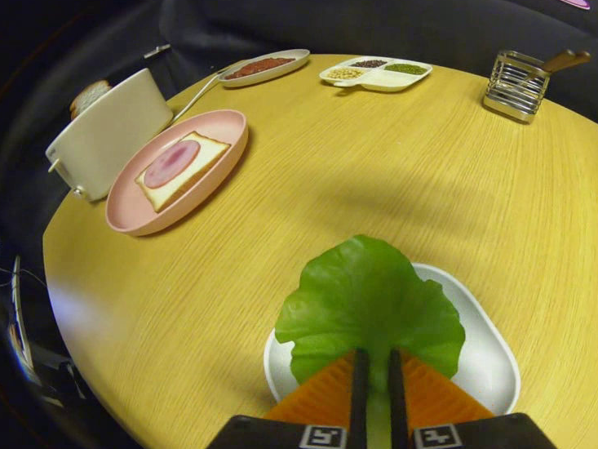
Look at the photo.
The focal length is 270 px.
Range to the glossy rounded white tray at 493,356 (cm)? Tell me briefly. About 11 centimeters from the camera.
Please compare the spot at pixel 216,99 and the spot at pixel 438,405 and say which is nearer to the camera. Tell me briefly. The spot at pixel 438,405, by the look of it.
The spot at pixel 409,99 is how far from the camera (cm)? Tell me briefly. I'd say 31 centimeters.
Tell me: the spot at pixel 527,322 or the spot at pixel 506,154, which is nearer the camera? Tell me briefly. The spot at pixel 527,322, I think.
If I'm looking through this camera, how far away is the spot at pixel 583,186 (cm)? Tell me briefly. 16 centimeters.
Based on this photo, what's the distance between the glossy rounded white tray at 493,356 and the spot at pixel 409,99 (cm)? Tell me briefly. I'd say 36 centimeters.
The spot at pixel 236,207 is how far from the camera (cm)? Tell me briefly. Maybe 26 centimeters.
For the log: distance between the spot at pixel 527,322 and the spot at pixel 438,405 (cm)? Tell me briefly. Approximately 11 centimeters.
